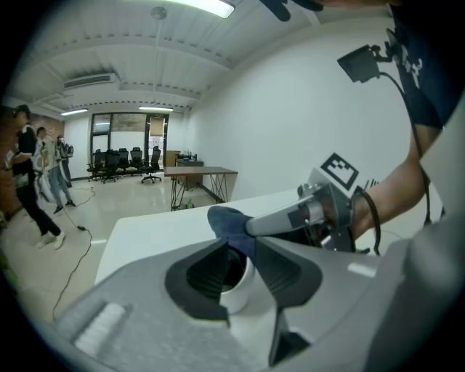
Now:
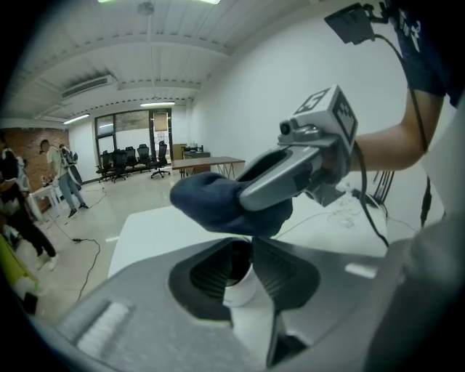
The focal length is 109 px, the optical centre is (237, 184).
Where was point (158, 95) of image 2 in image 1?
[158, 100]
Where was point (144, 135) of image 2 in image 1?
[139, 138]
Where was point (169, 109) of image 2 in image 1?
[167, 115]
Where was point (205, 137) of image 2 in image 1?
[199, 147]
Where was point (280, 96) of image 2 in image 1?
[275, 113]
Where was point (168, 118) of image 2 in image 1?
[165, 123]
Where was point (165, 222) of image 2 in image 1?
[156, 229]
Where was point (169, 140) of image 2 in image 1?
[163, 146]
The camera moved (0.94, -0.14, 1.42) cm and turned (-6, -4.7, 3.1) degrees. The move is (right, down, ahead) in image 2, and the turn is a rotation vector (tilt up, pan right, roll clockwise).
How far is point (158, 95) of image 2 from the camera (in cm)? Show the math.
In image 1: (158, 100)
Lens distortion: too large to triangulate
Estimated depth ≈ 284.1 cm
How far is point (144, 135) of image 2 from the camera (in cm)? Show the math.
In image 1: (139, 138)
Lens distortion: too large to triangulate
Estimated depth ≈ 352.2 cm
